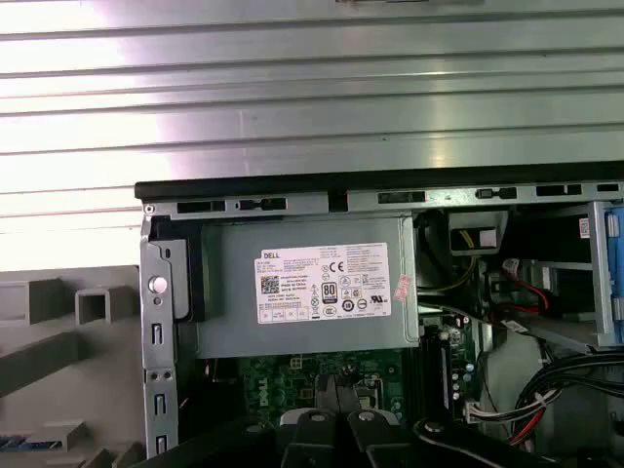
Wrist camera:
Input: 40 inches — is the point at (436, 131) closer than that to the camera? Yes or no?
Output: Yes
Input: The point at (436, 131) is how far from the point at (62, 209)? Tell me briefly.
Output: Best guess: 15 inches.
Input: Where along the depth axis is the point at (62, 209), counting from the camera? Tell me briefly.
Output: Roughly 15 inches from the viewpoint.
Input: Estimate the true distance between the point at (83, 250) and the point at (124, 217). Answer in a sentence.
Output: That's roughly 2 inches.
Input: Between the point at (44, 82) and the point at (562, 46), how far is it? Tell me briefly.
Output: Around 21 inches.
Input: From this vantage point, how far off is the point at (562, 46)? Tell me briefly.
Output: Around 15 inches.
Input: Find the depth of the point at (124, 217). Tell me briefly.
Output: Somewhere near 15 inches.
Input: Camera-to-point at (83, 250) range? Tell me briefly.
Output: 15 inches or so.
